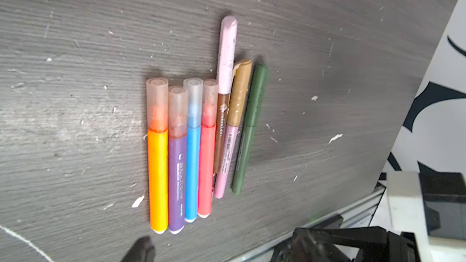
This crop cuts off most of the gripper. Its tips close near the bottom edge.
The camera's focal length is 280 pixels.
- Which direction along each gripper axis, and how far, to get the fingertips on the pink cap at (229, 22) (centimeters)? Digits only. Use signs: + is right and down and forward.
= (0.9, -3.6, 15.5)
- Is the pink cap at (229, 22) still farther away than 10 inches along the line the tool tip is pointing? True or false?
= False.
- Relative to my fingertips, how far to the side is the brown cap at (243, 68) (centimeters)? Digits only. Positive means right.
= 2.2
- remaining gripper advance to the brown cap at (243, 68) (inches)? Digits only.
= 6.5
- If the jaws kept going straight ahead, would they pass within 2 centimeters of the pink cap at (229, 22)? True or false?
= False.
